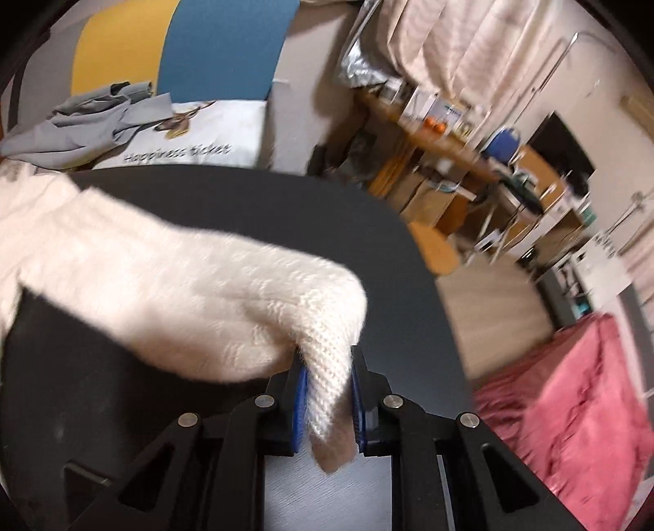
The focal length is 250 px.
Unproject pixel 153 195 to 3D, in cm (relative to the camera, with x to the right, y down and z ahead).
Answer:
(-19.9, -10.3, 22.6)

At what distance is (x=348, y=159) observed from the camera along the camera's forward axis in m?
1.040

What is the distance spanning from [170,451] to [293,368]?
2.22 inches

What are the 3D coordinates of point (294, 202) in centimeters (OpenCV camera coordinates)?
(-3.9, -9.9, 28.8)

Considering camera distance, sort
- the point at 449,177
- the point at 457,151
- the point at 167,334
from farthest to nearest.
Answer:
1. the point at 449,177
2. the point at 457,151
3. the point at 167,334

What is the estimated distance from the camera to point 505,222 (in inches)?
48.70

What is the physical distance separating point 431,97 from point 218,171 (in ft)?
2.884

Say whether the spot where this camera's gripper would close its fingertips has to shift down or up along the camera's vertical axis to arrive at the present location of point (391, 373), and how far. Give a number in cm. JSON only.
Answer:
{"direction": "down", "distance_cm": 4.1}

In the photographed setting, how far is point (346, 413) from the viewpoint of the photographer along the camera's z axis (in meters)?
0.087

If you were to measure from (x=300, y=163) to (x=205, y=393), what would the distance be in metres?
0.398

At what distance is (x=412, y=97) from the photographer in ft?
2.273

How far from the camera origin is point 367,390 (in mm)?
81

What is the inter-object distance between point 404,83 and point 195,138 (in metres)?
0.817

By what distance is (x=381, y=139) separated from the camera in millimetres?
1032

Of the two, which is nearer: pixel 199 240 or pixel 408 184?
pixel 199 240

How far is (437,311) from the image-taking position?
0.886 ft

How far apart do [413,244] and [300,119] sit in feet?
1.257

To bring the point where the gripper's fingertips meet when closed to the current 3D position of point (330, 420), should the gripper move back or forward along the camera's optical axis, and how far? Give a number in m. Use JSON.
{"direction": "back", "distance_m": 0.045}

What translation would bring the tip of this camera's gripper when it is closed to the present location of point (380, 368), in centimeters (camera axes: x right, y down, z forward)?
(4.6, 3.6, 7.9)

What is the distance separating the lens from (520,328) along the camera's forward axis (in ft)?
4.079

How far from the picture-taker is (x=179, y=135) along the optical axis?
44.4cm

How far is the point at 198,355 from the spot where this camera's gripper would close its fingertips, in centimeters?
8.0

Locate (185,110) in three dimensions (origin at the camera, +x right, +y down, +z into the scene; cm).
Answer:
(-36.7, -45.7, 45.8)

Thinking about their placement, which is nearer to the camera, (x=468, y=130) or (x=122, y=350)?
(x=122, y=350)

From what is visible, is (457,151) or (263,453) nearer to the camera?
(263,453)

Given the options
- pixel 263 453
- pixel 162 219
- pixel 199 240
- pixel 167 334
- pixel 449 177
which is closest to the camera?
pixel 263 453

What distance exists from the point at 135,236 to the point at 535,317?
2.148 m
